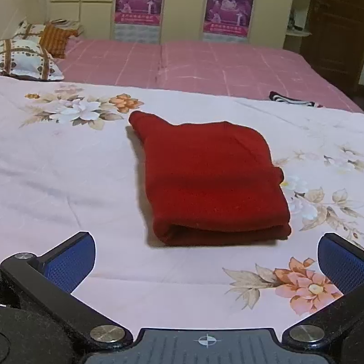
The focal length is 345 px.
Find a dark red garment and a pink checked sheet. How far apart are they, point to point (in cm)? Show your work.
Dark red garment: pixel (212, 182), depth ≈ 43.8 cm
Pink checked sheet: pixel (207, 66), depth ≈ 172.5 cm
Difference in the image plane ≈ 49.9 cm
Depth difference = 172.5 - 43.8 = 128.7 cm
Straight-line distance = sqrt(difference in the image plane^2 + depth difference^2) = sqrt(49.9^2 + 128.7^2) = 138.0 cm
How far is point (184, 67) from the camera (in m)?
1.681
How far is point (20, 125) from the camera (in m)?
0.554
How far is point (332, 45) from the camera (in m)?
3.516
